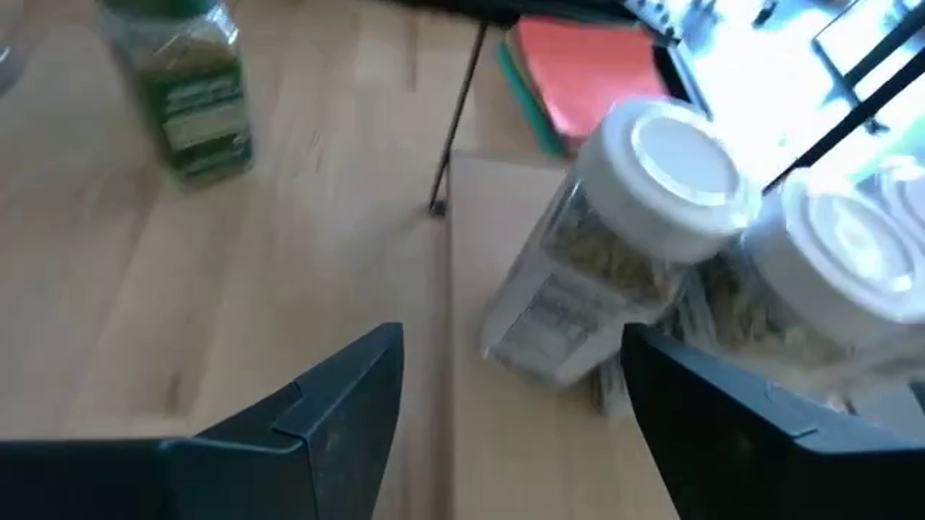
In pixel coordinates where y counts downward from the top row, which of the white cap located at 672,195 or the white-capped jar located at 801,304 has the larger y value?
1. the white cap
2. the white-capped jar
2
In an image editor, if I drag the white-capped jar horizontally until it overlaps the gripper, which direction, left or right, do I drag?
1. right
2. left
2
